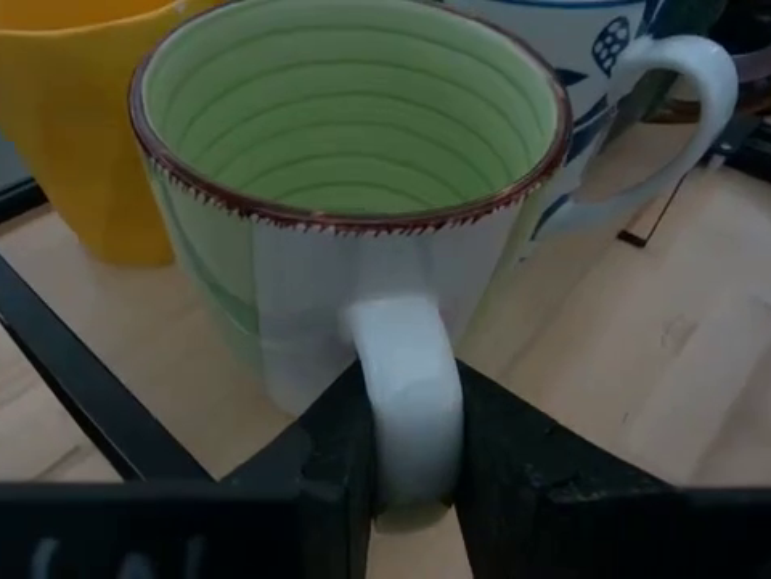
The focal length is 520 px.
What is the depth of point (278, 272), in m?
0.098
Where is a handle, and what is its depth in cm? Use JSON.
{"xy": [395, 324], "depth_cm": 9.5}
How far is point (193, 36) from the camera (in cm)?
11.8
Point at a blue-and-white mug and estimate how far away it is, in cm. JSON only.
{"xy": [588, 34], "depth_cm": 13.4}
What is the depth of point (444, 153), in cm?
14.9
